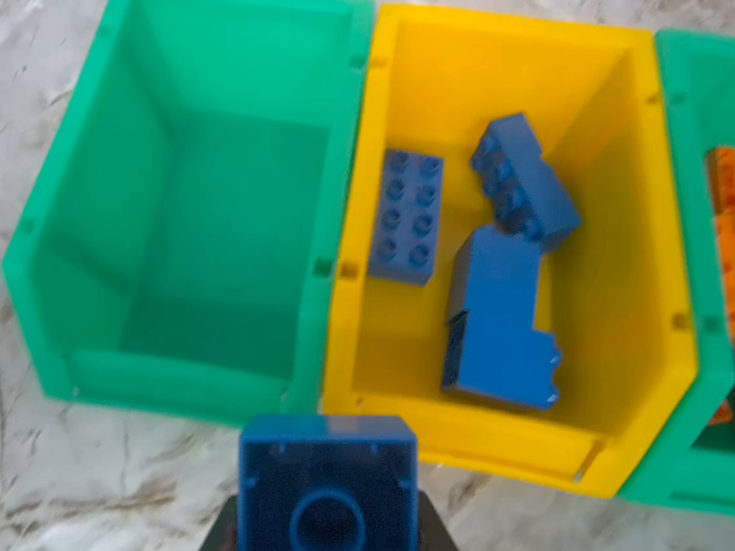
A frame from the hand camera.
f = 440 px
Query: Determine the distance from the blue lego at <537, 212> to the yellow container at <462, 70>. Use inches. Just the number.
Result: 3
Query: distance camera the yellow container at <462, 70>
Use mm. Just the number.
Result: 212
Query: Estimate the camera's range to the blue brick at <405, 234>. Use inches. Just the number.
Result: 9
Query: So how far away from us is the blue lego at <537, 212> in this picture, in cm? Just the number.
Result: 21
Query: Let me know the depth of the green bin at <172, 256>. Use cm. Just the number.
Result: 24
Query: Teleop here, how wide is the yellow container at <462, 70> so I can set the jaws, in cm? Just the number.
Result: 12
